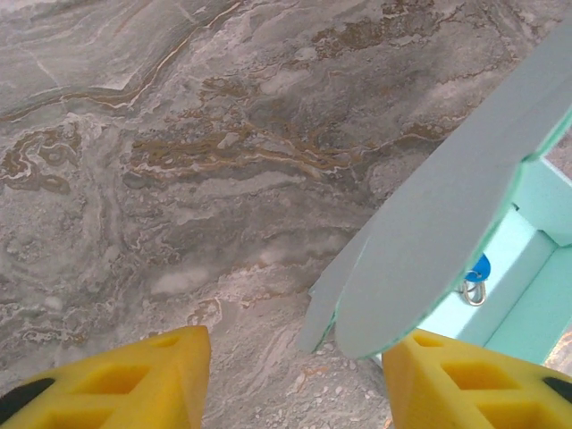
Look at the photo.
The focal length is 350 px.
**Question:** What distance separates the surface at (167,309) from the camera? Round it.
**Answer:** Around 20 cm.

**Question:** Determine whether the surface at (126,188) is positioned at a distance of less than 30 cm from the camera. Answer yes or no.
**Answer:** Yes.

**Question:** How far is the surface at (501,75) from where the picture was taken? Round it.
**Answer:** Maybe 28 cm.

**Question:** Along the viewing direction, how far away is the surface at (386,65)? Round it.
**Answer:** 27 cm.

**Question:** What's the camera's distance to the surface at (526,197)? Round it.
**Answer:** 23 cm, roughly.

